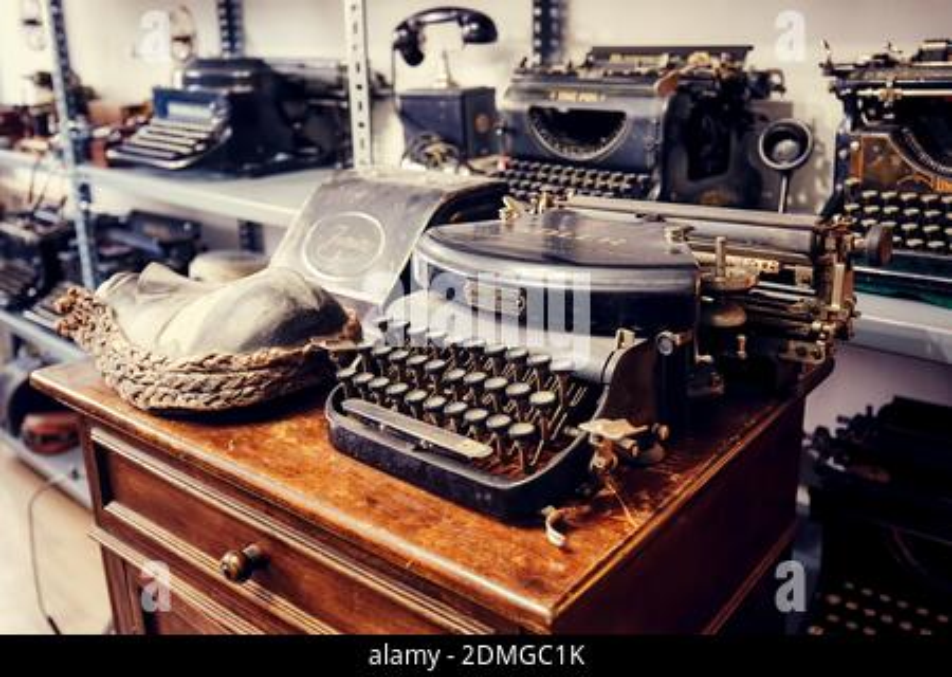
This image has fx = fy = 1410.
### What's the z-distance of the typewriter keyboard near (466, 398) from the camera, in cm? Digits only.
102.1

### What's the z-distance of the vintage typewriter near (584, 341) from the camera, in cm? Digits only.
100.2

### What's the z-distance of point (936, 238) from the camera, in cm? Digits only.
124.5

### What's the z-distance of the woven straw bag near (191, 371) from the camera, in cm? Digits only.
109.0

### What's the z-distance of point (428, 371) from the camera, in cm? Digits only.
103.1

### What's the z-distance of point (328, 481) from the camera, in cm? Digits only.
102.3

